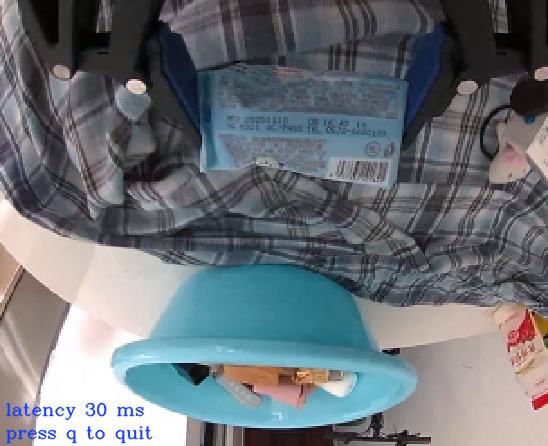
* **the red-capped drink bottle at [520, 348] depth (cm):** 28
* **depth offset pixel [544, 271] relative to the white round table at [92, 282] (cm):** -11
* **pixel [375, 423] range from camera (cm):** 100
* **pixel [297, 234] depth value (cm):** 23
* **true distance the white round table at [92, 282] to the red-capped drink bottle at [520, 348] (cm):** 63
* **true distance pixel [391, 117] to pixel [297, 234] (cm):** 15
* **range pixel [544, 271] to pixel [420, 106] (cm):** 31
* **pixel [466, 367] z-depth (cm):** 95
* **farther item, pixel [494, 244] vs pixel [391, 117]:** pixel [494, 244]
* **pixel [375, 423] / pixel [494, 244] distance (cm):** 118
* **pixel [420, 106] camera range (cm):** 8
